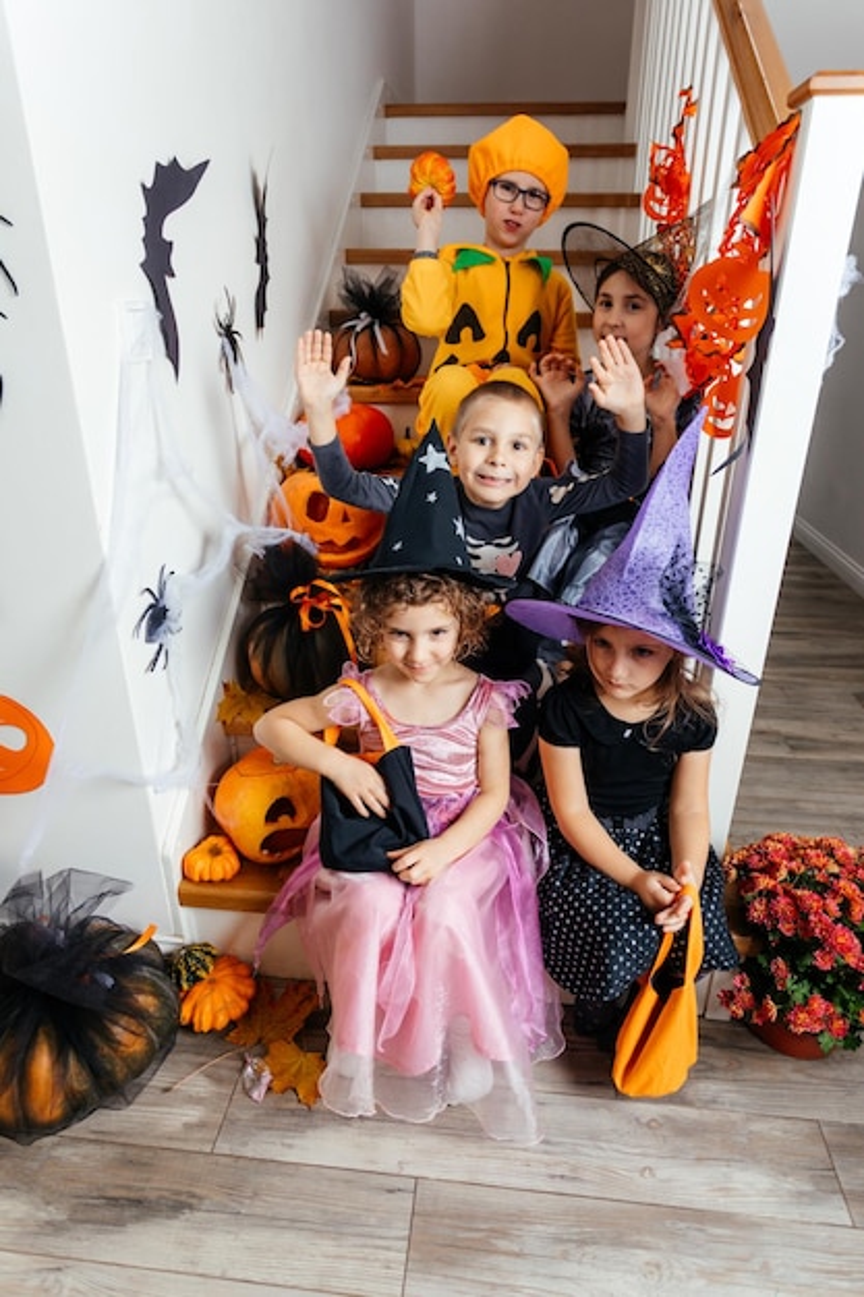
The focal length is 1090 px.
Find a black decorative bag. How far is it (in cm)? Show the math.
Location: (373, 829)
Endpoints: (359, 873), (373, 699)
Size in pixels = √((373 - 359)² + (873 - 699)²) = 175 px
Physical size ≈ 29.0 cm
Depth = focal length × physical size / size in pixels = 1090 × 29.0 / 175 = 180.6 cm
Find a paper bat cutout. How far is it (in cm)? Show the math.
Location: (160, 245)
Endpoints: (173, 158), (175, 373)
Size in pixels = √((175 - 173)² + (373 - 158)²) = 215 px
Physical size ≈ 36.6 cm
Depth = focal length × physical size / size in pixels = 1090 × 36.6 / 215 = 185.6 cm
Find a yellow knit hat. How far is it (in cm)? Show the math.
Location: (519, 158)
Endpoints: (469, 158), (568, 162)
Size in pixels = √((568 - 469)² + (162 - 158)²) = 99 px
Physical size ≈ 22.4 cm
Depth = focal length × physical size / size in pixels = 1090 × 22.4 / 99 = 246.6 cm
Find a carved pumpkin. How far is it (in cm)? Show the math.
Location: (266, 806)
Endpoints: (251, 751), (280, 862)
Size in pixels = √((280 - 251)² + (862 - 751)²) = 115 px
Physical size ≈ 22.1 cm
Depth = focal length × physical size / size in pixels = 1090 × 22.1 / 115 = 209.5 cm
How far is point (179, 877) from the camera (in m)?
2.045
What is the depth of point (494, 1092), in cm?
185.7
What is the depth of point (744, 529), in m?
1.781
